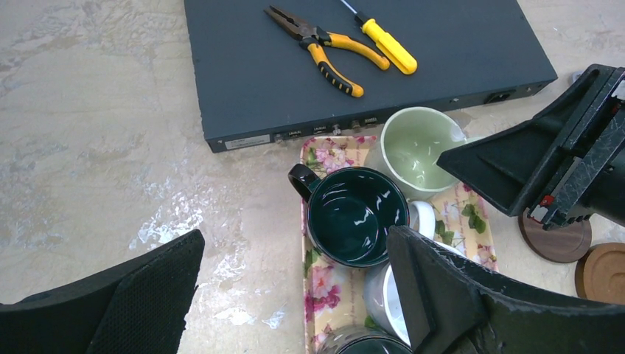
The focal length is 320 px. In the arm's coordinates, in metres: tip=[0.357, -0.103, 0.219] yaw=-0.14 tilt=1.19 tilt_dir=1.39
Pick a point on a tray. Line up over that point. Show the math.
Tray: pixel (334, 310)
Where the gripper would land: (292, 269)
Gap right in the picture: about 0.044 m
Gap up in the picture: about -0.041 m
Picture right, in the arm's axes = (cos(yaw), sin(yaw)) = (cos(-0.14), sin(-0.14)) = (0.990, -0.140)
Picture up, in the arm's axes = (-sin(yaw), cos(yaw)) = (0.140, 0.990)
Move = gap right * picture right + gap up * picture up = 0.044 * (0.990, -0.140) + (-0.041) * (0.140, 0.990) = (0.038, -0.047) m
New position = tip + move = (0.357, -0.103) + (0.038, -0.047) = (0.395, -0.150) m
Distance to move = sqrt(0.038^2 + (-0.047)^2) = 0.060 m
Lined up to begin with (within 0.02 m)? 0.060 >= 0.02, so no
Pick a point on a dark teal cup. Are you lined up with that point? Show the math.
Dark teal cup: pixel (354, 199)
Where the gripper would land: (292, 269)
Gap right in the picture: about 0.064 m
Gap up in the picture: about 0.071 m
Picture right, in the arm's axes = (cos(yaw), sin(yaw)) = (cos(-0.14), sin(-0.14)) = (0.990, -0.140)
Picture up, in the arm's axes = (-sin(yaw), cos(yaw)) = (0.140, 0.990)
Move = gap right * picture right + gap up * picture up = 0.064 * (0.990, -0.140) + 0.071 * (0.140, 0.990) = (0.073, 0.061) m
New position = tip + move = (0.357, -0.103) + (0.073, 0.061) = (0.430, -0.042) m
Distance to move = sqrt(0.073^2 + 0.061^2) = 0.095 m
Lined up (within 0.02 m)? 0.095 >= 0.02, so no
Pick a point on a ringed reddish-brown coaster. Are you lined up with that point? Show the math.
Ringed reddish-brown coaster: pixel (561, 245)
Where the gripper would land: (292, 269)
Gap right in the picture: about 0.315 m
Gap up in the picture: about 0.028 m
Picture right, in the arm's axes = (cos(yaw), sin(yaw)) = (cos(-0.14), sin(-0.14)) = (0.990, -0.140)
Picture up, in the arm's axes = (-sin(yaw), cos(yaw)) = (0.140, 0.990)
Move = gap right * picture right + gap up * picture up = 0.315 * (0.990, -0.140) + 0.028 * (0.140, 0.990) = (0.316, -0.016) m
New position = tip + move = (0.357, -0.103) + (0.316, -0.016) = (0.673, -0.119) m
Distance to move = sqrt(0.316^2 + (-0.016)^2) = 0.316 m
Lined up (within 0.02 m)? 0.316 >= 0.02, so no
